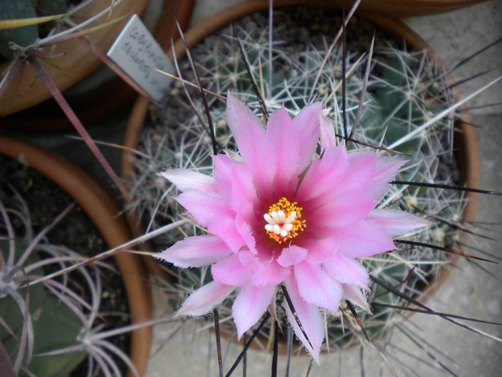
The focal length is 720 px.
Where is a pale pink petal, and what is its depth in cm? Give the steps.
Pixel: (252, 143)
Edges: (229, 93), (268, 190)
Size in pixels = sqrt((268 - 229)^2 + (190 - 93)^2) = 105 px
Real size: about 2.6 cm
Distance = focal length * real size / size in pixels = 720 * 2.6 / 105 = 17.8 cm
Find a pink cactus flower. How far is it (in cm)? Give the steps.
Pixel: (285, 220)
Edges: (178, 310), (395, 158)
Size in pixels = sqrt((395 - 178)^2 + (310 - 158)^2) = 265 px
Real size: about 6.8 cm
Distance = focal length * real size / size in pixels = 720 * 6.8 / 265 = 18.5 cm
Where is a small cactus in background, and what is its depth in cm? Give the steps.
Pixel: (293, 88)
Edges: (167, 98), (456, 181)
Size in pixels = sqrt((456 - 167)^2 + (181 - 98)^2) = 301 px
Real size: about 11.3 cm
Distance = focal length * real size / size in pixels = 720 * 11.3 / 301 = 27.0 cm
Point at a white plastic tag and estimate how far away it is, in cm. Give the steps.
Pixel: (142, 58)
Edges: (123, 27), (163, 96)
Size in pixels = sqrt((163 - 123)^2 + (96 - 27)^2) = 80 px
Real size: about 2.9 cm
Distance = focal length * real size / size in pixels = 720 * 2.9 / 80 = 26.1 cm
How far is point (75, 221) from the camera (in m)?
0.30
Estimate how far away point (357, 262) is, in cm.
18.4
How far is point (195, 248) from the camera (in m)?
0.18
